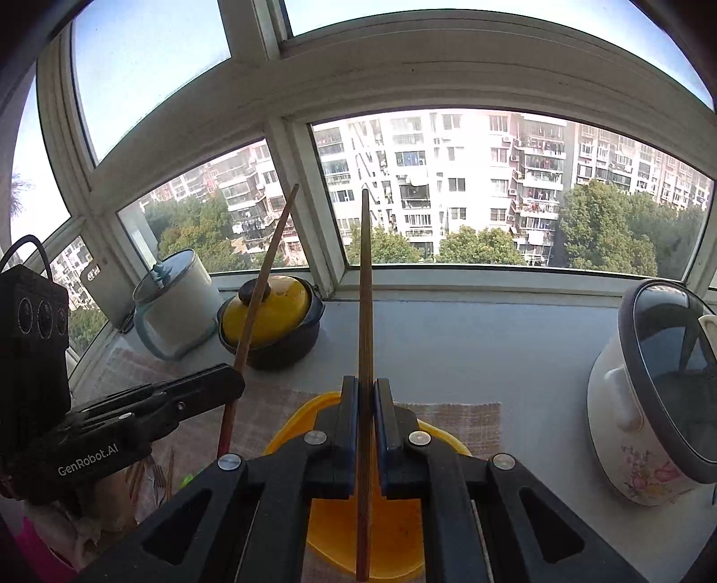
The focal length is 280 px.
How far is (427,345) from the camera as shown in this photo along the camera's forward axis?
400mm

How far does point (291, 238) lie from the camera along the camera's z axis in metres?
0.520

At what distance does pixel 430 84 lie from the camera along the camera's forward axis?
230 mm

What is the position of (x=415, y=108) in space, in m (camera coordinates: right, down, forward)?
(0.073, -0.273, 0.292)

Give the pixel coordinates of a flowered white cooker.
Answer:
(654, 395)

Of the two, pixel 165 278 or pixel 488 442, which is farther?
pixel 165 278

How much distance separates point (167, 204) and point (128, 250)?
29.0 cm

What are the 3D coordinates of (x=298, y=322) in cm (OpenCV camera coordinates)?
(-8.8, 1.4, 38.0)

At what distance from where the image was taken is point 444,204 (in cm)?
40.4

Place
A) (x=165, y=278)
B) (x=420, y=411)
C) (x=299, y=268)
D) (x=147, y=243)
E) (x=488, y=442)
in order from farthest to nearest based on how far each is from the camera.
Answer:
(x=147, y=243) > (x=299, y=268) > (x=165, y=278) > (x=420, y=411) > (x=488, y=442)

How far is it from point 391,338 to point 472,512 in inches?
14.77

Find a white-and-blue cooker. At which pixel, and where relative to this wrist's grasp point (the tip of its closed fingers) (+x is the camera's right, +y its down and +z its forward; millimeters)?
(177, 305), offset (-341, -49, 300)

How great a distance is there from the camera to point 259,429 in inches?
13.46

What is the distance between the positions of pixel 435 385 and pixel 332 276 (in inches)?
10.89

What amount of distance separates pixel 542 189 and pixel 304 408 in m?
0.446

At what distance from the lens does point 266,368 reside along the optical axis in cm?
41.0

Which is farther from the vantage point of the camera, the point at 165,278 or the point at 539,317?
the point at 165,278

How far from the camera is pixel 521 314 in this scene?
0.403 m

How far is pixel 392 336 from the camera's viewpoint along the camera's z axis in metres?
0.426
